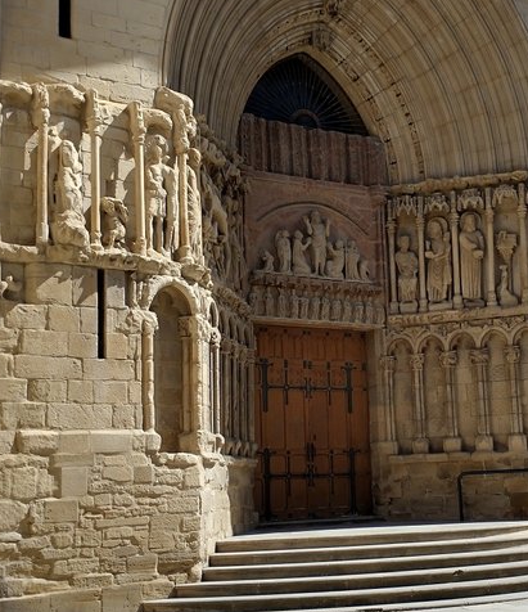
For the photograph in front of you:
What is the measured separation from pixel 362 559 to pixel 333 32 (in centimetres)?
701

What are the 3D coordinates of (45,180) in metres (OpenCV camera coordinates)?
(-1.94, -1.11, 10.70)

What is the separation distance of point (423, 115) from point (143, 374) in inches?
241

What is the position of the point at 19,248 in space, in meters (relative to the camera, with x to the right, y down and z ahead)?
(-2.11, -0.50, 10.50)

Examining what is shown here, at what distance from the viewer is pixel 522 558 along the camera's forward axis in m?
12.0

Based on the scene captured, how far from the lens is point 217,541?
11.7m

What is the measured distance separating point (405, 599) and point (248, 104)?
6865mm

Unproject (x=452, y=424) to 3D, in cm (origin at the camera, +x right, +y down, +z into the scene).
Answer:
(230, 145, 1466)

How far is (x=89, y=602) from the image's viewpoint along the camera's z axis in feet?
34.3

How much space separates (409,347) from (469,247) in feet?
4.83

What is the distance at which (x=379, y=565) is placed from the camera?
37.0 ft

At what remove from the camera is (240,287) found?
13.8m

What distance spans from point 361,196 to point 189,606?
6454 millimetres

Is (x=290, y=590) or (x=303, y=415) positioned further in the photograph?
(x=303, y=415)

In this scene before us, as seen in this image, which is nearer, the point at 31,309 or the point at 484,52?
the point at 31,309

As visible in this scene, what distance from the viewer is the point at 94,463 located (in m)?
10.6

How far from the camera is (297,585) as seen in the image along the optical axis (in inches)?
425

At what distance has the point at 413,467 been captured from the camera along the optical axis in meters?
14.8

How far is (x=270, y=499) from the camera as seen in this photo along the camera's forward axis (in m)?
14.4

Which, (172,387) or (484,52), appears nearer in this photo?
(172,387)

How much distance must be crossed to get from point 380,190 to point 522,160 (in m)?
1.84
